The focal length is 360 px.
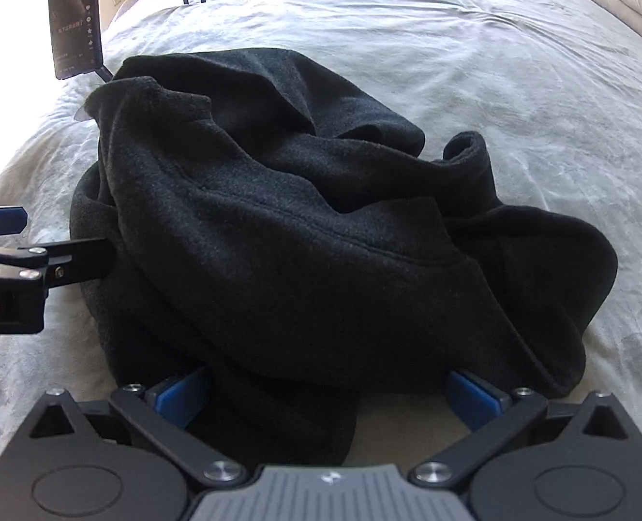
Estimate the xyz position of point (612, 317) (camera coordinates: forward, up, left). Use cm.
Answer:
(17.4, -3.4, -18.9)

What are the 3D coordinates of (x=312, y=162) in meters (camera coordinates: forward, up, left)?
(0.166, 0.047, 0.004)

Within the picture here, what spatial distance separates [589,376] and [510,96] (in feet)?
0.925

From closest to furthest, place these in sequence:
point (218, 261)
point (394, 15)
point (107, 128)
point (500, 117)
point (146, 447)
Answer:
point (146, 447) → point (218, 261) → point (107, 128) → point (500, 117) → point (394, 15)

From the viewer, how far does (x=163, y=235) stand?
13.0 centimetres

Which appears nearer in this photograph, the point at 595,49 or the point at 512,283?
the point at 512,283

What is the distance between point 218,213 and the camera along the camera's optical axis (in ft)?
0.439

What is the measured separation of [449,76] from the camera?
0.316 meters

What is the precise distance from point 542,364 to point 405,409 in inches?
3.00

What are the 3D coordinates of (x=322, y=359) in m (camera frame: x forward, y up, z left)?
(0.131, -0.037, 0.000)

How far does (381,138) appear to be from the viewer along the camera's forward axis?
19.5 cm

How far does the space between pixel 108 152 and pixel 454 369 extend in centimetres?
18.3

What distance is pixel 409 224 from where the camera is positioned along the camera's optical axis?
142 mm

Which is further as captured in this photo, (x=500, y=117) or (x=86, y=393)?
(x=500, y=117)

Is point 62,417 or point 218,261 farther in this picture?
point 218,261

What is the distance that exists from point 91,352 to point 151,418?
14.2cm

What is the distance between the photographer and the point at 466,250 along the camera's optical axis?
16.5cm

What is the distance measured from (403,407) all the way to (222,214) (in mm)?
117

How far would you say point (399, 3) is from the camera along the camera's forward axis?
456mm

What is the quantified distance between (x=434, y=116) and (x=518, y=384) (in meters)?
0.225

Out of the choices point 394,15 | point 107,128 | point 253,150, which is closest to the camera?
point 107,128

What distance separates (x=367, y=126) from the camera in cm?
19.6

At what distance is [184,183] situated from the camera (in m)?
0.145
